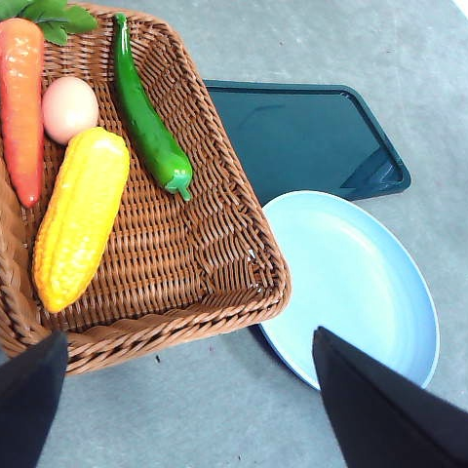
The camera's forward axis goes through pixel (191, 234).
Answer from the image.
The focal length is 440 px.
[request] How would the fingertips need to move, in m along the camera axes x right, y down, z forward, to reach the corn? Give x, y, z.
[reply] (-0.073, -0.036, 0.158)
[request] Tell me where the carrot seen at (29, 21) is, measured from the fingertips: x, y, z in m, camera axes x right, y down, z forward.
[reply] (-0.122, -0.189, 0.209)
[request] Please report the offset of the green pepper from the fingertips as a signed x, y, z triple in m along the camera axes x right, y down, z forward.
[reply] (-0.021, -0.089, 0.231)
